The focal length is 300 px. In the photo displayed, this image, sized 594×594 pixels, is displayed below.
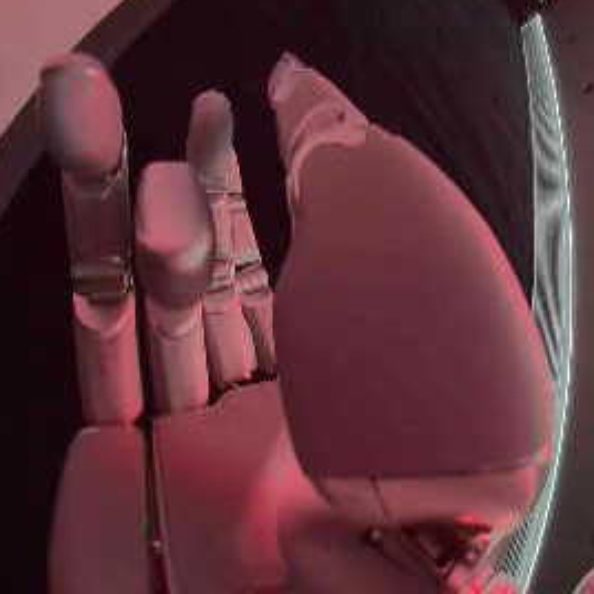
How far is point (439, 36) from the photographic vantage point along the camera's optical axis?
3.471 feet

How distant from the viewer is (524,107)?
1.594m

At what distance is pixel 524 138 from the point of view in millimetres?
1530

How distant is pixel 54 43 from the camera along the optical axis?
0.456 feet

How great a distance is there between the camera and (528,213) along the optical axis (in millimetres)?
1482

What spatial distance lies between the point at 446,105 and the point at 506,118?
0.745m

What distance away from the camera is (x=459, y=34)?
115.8cm

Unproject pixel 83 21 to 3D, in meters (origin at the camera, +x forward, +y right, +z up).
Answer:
(0.153, -0.175, 0.161)

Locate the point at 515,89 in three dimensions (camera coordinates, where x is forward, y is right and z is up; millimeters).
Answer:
(1521, 1568, 1078)

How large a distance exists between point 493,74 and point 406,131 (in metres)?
1.086

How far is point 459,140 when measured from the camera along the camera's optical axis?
1.089 meters

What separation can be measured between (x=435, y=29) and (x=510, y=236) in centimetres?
93.9

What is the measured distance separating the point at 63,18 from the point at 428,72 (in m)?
1.270

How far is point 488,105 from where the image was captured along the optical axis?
126.5 centimetres

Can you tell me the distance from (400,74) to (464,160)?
442mm

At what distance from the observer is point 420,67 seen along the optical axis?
0.970m

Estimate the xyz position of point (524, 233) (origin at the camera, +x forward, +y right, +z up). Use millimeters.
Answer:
(1430, 1333, 223)
